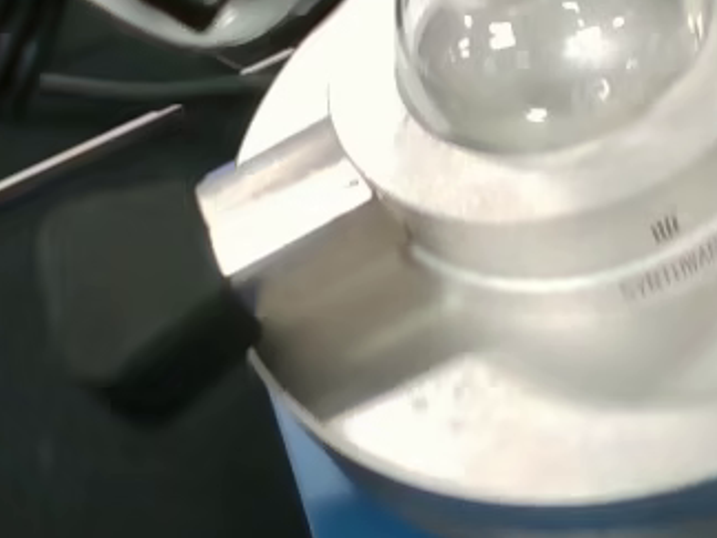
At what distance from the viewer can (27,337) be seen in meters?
0.39

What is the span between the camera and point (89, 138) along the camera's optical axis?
43.1cm

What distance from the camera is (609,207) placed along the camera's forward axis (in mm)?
207

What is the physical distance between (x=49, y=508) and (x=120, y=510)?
2.1 centimetres

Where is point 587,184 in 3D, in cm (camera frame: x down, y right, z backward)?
(-1.3, 3.5, -20.8)

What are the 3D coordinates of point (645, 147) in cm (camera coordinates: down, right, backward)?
(-1.9, 4.4, -20.6)

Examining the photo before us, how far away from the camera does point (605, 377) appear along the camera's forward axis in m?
0.23

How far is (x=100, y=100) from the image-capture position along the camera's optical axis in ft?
1.44

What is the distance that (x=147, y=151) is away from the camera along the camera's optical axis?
0.42 metres

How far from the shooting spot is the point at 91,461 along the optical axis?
1.166 feet

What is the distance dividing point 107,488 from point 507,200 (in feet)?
0.58

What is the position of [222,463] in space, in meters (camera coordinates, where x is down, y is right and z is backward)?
(0.050, -0.035, -0.341)

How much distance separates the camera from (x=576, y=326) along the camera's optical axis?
0.23m

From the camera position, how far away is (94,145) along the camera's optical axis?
1.406ft
